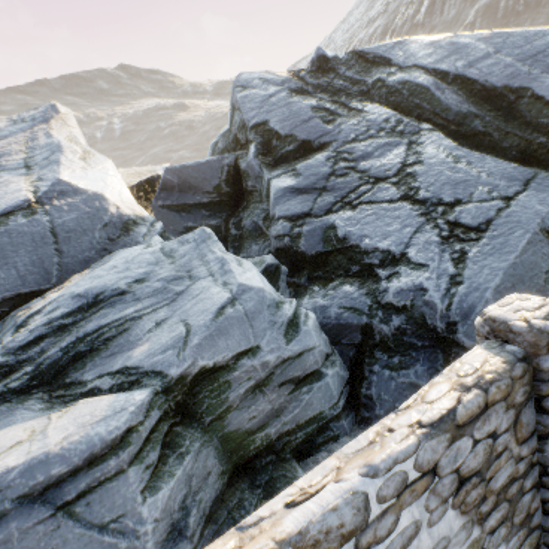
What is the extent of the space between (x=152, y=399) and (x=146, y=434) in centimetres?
41

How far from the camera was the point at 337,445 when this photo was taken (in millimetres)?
8078

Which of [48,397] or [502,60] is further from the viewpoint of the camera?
[502,60]

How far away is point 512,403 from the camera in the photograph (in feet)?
12.3

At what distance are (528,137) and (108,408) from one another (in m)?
10.0

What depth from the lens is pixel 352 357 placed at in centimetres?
859

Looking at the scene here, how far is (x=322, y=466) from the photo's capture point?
3.26 metres

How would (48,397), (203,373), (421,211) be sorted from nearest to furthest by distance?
1. (203,373)
2. (48,397)
3. (421,211)

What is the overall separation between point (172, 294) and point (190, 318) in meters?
1.01

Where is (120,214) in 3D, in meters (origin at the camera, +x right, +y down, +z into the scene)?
(-3.56, -1.47, 11.73)

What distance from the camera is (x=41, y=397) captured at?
7.30 metres

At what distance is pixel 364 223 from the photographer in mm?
9157

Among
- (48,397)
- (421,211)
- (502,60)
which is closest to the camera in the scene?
(48,397)

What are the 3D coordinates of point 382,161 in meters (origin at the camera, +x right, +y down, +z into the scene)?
(2.46, -2.55, 10.38)

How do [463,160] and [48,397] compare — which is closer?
[48,397]

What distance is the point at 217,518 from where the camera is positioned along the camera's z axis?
6.69m

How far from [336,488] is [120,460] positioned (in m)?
3.37

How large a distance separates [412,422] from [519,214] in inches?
237

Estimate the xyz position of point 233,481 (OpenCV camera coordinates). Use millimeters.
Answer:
(-546, 2988, 7308)

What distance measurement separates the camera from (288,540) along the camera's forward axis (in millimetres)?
2794

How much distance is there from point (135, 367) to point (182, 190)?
9.23 meters

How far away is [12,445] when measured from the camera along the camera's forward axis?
6125mm

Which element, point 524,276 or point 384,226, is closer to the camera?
point 524,276
